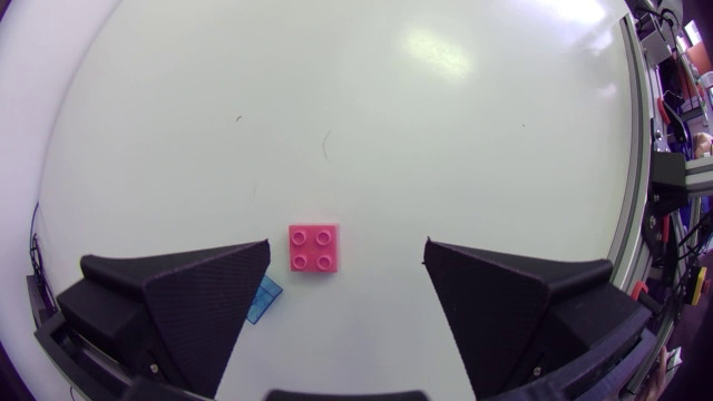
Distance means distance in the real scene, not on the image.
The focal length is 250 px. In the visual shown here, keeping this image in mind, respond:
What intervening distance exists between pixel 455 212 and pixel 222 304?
16.0 cm

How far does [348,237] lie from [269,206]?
6.3 centimetres

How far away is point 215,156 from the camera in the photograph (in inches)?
7.56

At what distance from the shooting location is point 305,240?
16.3 cm

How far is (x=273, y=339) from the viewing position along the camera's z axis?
0.567ft

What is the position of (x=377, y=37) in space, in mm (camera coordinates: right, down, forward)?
(28, -123, 191)

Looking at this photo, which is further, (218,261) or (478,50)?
(478,50)

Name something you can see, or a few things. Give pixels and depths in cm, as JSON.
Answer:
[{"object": "small blue brick", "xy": [265, 301], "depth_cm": 15.9}]

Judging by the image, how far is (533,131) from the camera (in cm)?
17.2

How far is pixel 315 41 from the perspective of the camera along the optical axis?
19.6cm

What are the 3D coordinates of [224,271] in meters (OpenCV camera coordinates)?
(-0.039, 0.030, 0.073)

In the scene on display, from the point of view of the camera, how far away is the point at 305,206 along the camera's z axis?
0.595 feet

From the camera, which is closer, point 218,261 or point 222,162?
point 218,261

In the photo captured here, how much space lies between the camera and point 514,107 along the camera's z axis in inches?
6.91

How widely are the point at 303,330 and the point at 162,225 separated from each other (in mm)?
160

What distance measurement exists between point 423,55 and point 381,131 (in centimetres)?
8.0

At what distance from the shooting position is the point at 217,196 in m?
0.19
